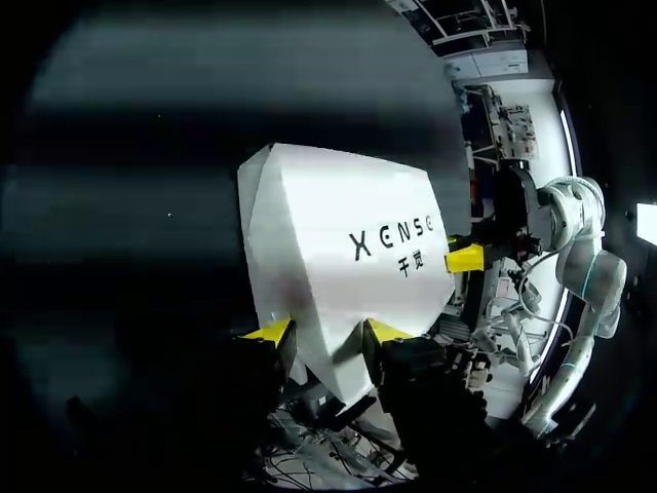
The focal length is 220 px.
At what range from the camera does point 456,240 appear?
0.23m

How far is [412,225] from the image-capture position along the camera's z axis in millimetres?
162

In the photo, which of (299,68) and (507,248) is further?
(507,248)

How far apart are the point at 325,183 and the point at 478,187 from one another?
4.54m

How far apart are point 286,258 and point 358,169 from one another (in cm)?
7.0

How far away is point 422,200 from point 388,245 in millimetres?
80

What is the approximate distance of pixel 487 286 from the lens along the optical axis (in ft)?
3.94

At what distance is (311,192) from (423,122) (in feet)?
1.08

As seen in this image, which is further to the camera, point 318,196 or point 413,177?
point 413,177

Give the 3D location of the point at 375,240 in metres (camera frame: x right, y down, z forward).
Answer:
(0.026, 0.000, 0.125)

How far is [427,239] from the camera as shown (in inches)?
6.99

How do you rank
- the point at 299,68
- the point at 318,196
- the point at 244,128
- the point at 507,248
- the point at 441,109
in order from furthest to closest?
1. the point at 441,109
2. the point at 507,248
3. the point at 299,68
4. the point at 244,128
5. the point at 318,196

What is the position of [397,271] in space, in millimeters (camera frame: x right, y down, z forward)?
(44, 20, 137)

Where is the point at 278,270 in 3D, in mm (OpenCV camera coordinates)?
(-25, 14, 103)

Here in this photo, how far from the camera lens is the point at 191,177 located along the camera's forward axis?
10.5 centimetres

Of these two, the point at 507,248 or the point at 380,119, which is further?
the point at 380,119

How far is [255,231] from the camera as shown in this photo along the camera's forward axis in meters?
0.11

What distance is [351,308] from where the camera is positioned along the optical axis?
10.3 centimetres

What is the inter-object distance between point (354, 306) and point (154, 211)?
4.80 inches

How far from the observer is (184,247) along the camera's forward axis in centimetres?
10.5

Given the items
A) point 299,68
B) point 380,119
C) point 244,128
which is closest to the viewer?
point 244,128

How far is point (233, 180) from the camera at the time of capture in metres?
0.12

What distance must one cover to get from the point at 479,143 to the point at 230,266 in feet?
15.24
